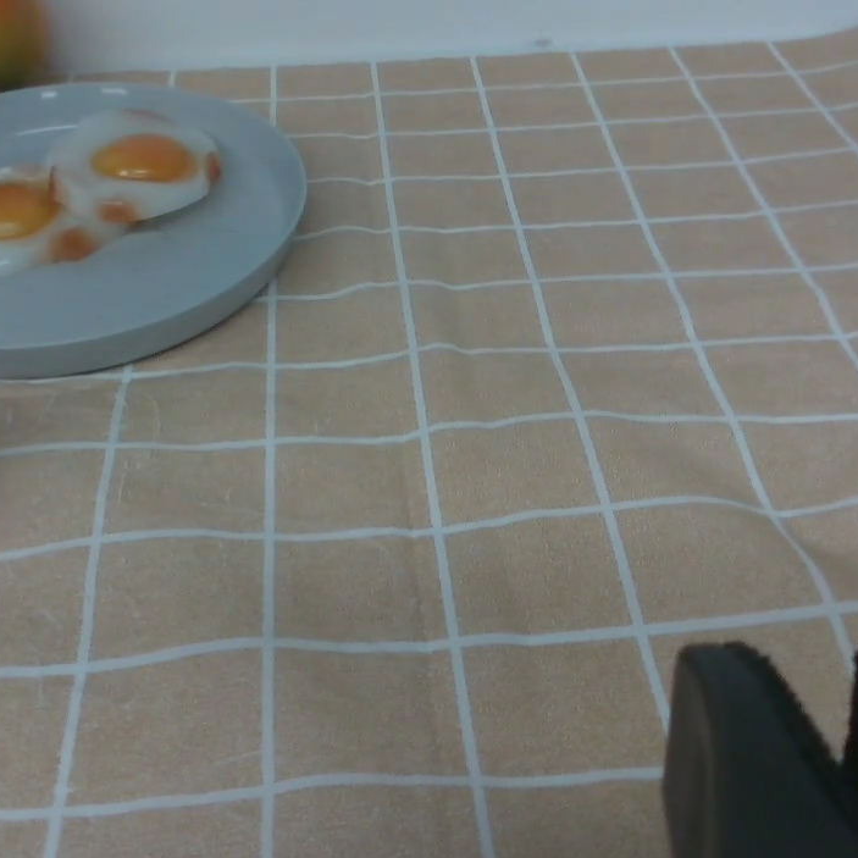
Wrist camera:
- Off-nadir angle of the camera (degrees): 48
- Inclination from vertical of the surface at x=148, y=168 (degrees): 81
